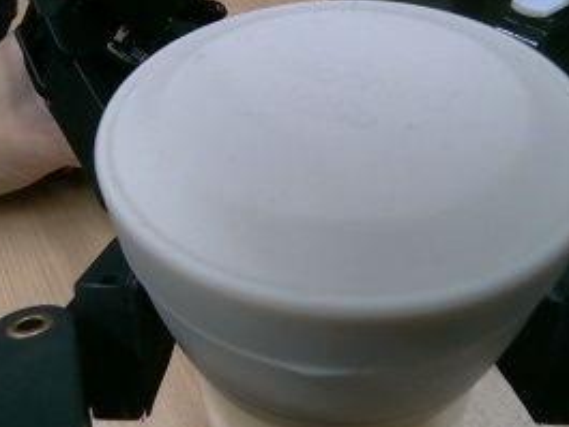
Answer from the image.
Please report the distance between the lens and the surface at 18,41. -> About 15.6 cm.
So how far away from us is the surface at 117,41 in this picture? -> About 15.4 cm.
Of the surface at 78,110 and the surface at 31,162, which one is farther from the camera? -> The surface at 31,162.
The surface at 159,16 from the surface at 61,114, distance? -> About 4.6 cm.
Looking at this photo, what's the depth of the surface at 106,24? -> About 15.2 cm.
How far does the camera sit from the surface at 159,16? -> About 15.1 cm.
